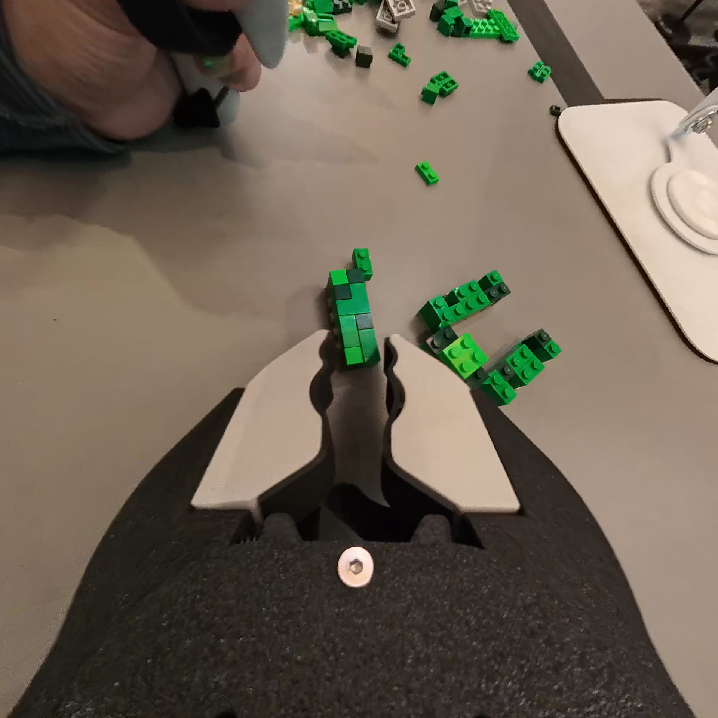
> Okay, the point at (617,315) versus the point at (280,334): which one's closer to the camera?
the point at (280,334)
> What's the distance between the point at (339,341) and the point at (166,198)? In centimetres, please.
11.9 centimeters
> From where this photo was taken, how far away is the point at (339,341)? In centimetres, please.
14.6 centimeters
